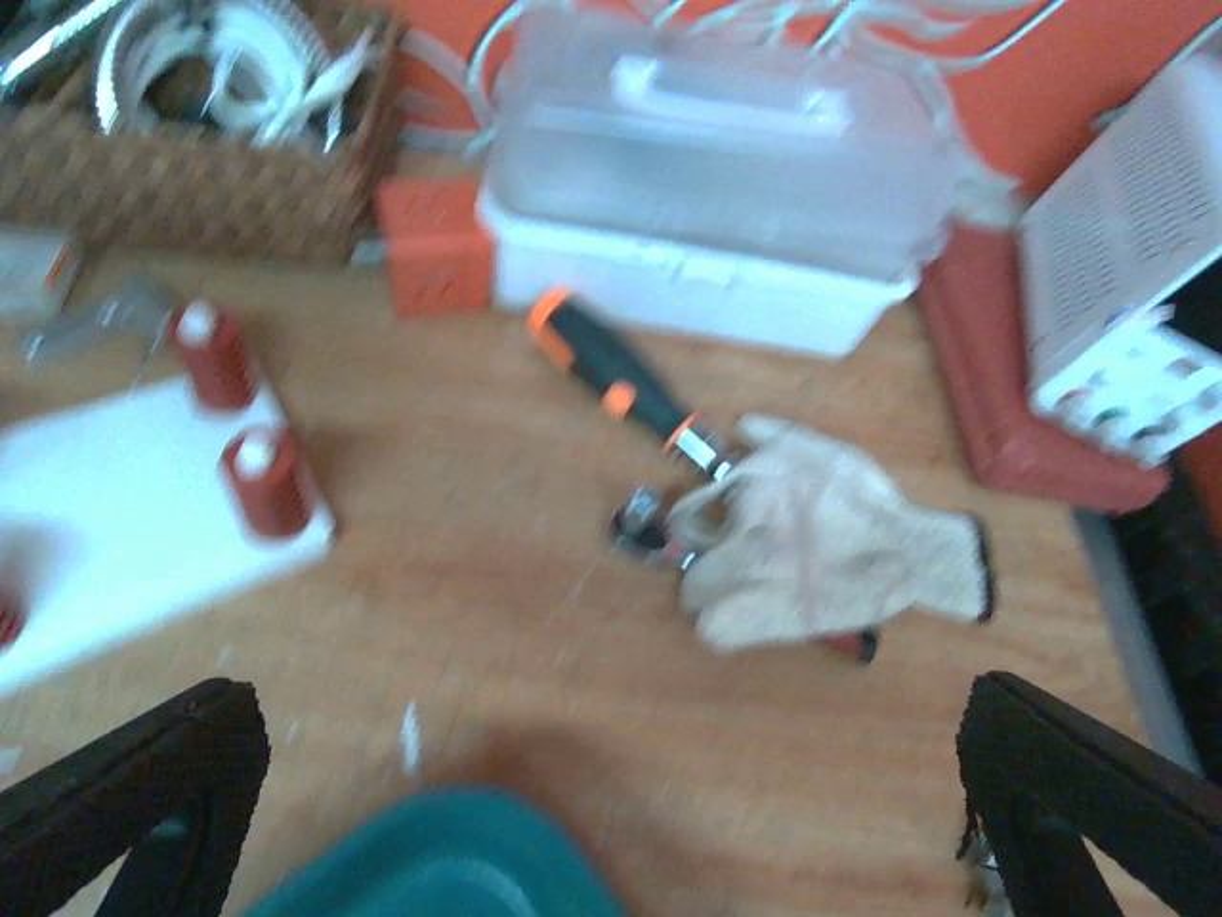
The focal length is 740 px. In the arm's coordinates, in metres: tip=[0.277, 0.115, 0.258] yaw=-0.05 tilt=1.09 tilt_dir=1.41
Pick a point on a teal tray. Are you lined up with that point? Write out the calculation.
Teal tray: pixel (464, 851)
Where the gripper would land if it went straight down: (496, 885)
Offset right in the image ~ -0.015 m
Offset up in the image ~ 0.011 m
Image right, in the arm's axes = (cos(yaw), sin(yaw)) = (cos(-0.05), sin(-0.05)) = (0.999, -0.050)
Image up, in the arm's axes = (-sin(yaw), cos(yaw)) = (0.050, 0.999)
Move = offset right * image right + offset up * image up = -0.015 * (0.999, -0.050) + 0.011 * (0.050, 0.999) = (-0.014, 0.012) m
Goal = tip + move = (0.277, 0.115) + (-0.014, 0.012) = (0.263, 0.127) m
Length of the move = sqrt((-0.014)**2 + 0.012**2) = 0.018 m
Lined up (within 0.02 m)? 0.018 < 0.02, so yes
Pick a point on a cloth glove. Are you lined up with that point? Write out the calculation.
Cloth glove: pixel (812, 545)
Where the gripper would land if it went straight down: (496, 885)
Offset right in the image ~ 0.151 m
Offset up in the image ~ 0.159 m
Image right, in the arm's axes = (cos(yaw), sin(yaw)) = (cos(-0.05), sin(-0.05)) = (0.999, -0.050)
Image up, in the arm's axes = (-sin(yaw), cos(yaw)) = (0.050, 0.999)
Move = offset right * image right + offset up * image up = 0.151 * (0.999, -0.050) + 0.159 * (0.050, 0.999) = (0.159, 0.151) m
Goal = tip + move = (0.277, 0.115) + (0.159, 0.151) = (0.436, 0.266) m
Length of the move = sqrt(0.159**2 + 0.151**2) = 0.219 m
Lined up (within 0.02 m)? 0.219 >= 0.02, so no
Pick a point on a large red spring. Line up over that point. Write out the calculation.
Large red spring: pixel (210, 344)
Where the gripper would land if it went straight down: (496, 885)
Offset right in the image ~ -0.155 m
Offset up in the image ~ 0.210 m
Image right, in the arm's axes = (cos(yaw), sin(yaw)) = (cos(-0.05), sin(-0.05)) = (0.999, -0.050)
Image up, in the arm's axes = (-sin(yaw), cos(yaw)) = (0.050, 0.999)
Move = offset right * image right + offset up * image up = -0.155 * (0.999, -0.050) + 0.210 * (0.050, 0.999) = (-0.144, 0.218) m
Goal = tip + move = (0.277, 0.115) + (-0.144, 0.218) = (0.133, 0.333) m
Length of the move = sqrt((-0.144)**2 + 0.218**2) = 0.261 m
Lined up before the move (within 0.02 m)? 0.261 >= 0.02, so no
